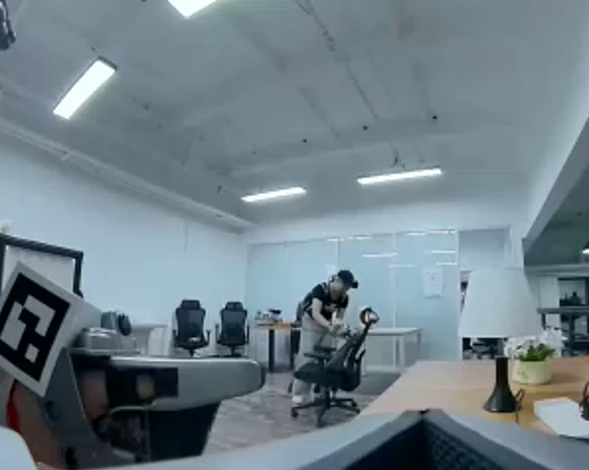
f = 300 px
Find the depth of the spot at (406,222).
182.7 in.
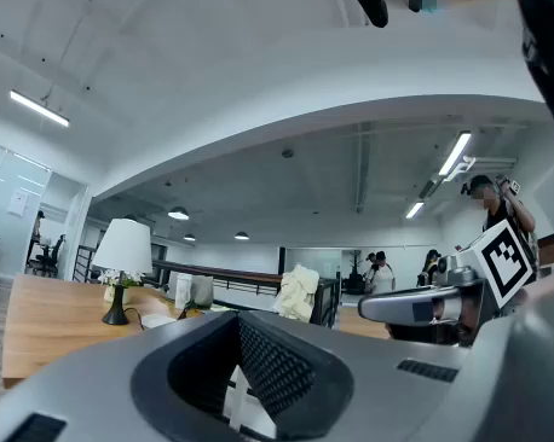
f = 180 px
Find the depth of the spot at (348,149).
129.7 in.
